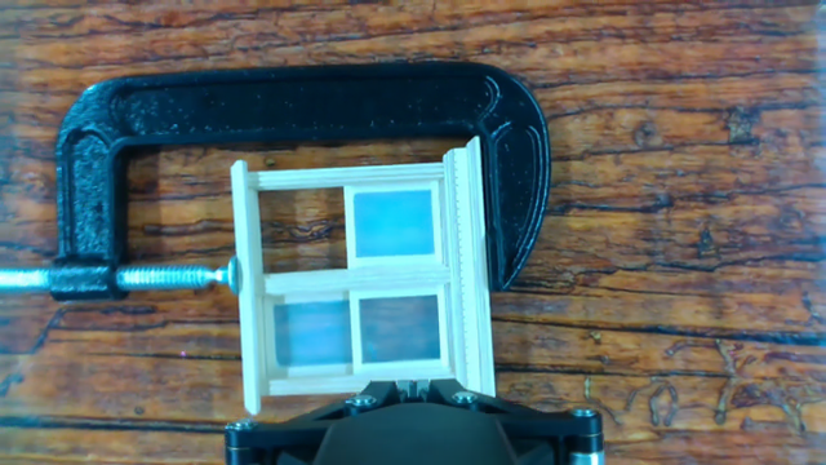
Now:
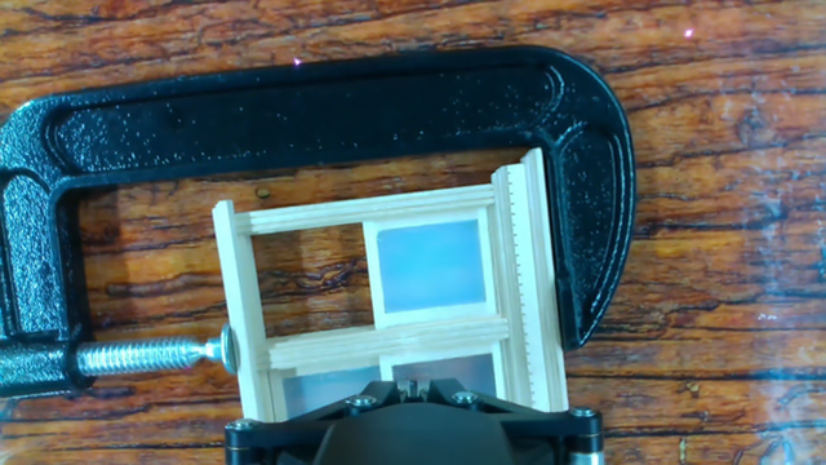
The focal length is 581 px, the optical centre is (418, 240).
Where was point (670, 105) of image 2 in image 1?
[582, 114]
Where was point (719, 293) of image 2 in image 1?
[618, 261]
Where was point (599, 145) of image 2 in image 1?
[524, 139]
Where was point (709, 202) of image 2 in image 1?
[610, 189]
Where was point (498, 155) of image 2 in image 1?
[451, 144]
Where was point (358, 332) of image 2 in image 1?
[334, 270]
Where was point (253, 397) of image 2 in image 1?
[250, 315]
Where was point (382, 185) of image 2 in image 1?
[361, 161]
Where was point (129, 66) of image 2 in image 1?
[177, 61]
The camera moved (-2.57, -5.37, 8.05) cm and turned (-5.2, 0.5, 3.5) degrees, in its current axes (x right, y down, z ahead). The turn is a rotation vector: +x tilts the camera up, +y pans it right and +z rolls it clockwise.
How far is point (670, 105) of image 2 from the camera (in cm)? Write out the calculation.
In image 1: (582, 114)
Lens distortion: small
Without the rotation = (582, 114) rotated by (5.2, -0.5, -3.5) degrees = (571, 48)
Parallax in x = 571 - 670 = -99 px
Pixels from centre = 571 - 418 = 153 px
Depth = (focal length × move right - pixels from centre × move ahead) / parallax = (581 × (-2.57) - 153 × 8.05) / (-99) = (-1493.17 - 1231.65) / (-99) = -2724.82 / (-99) = 27.5 cm
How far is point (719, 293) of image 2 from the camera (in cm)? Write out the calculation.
In image 1: (618, 261)
Lens distortion: small
Without the rotation = (618, 261) rotated by (5.2, -0.5, -3.5) degrees = (612, 196)
Parallax in x = 612 - 719 = -107 px
Pixels from centre = 612 - 418 = 194 px
Depth = (focal length × move right - pixels from centre × move ahead) / parallax = (581 × (-2.57) - 194 × 8.05) / (-107) = (-1493.17 - 1561.7) / (-107) = -3054.87 / (-107) = 28.6 cm
